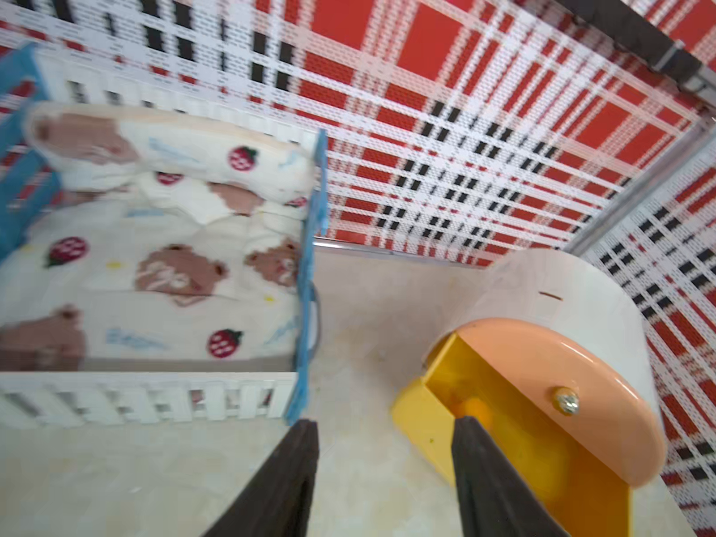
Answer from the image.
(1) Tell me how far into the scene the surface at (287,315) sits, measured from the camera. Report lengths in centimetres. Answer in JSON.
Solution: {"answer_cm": 37.0}
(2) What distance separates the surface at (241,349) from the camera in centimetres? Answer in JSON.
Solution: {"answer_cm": 33.7}
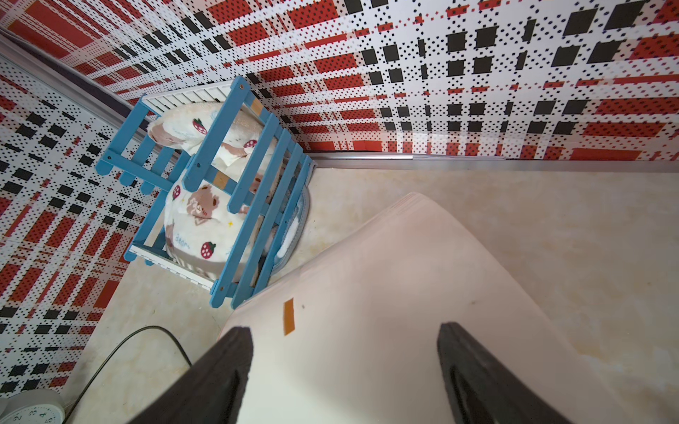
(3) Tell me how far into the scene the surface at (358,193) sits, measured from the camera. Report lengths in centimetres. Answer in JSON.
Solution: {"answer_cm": 45.0}
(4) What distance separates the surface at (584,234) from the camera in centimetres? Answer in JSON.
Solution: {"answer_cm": 29.6}
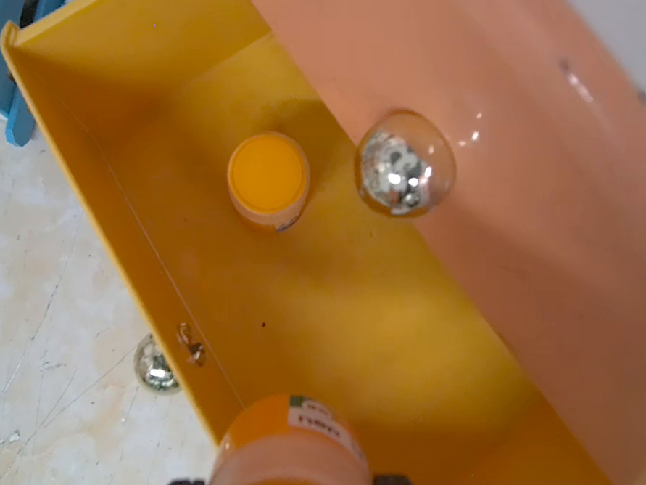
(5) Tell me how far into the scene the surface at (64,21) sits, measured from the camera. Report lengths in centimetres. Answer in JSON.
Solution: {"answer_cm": 15.7}
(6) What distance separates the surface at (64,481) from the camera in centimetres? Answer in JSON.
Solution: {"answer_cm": 28.9}
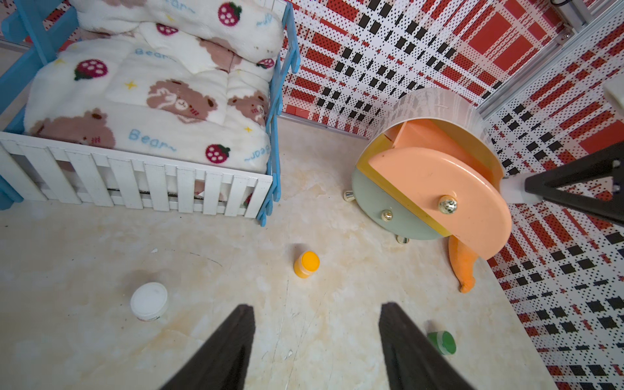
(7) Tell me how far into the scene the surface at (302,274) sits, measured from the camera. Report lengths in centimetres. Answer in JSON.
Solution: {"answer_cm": 34.7}
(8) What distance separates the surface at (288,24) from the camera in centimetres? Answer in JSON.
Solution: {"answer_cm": 35.0}
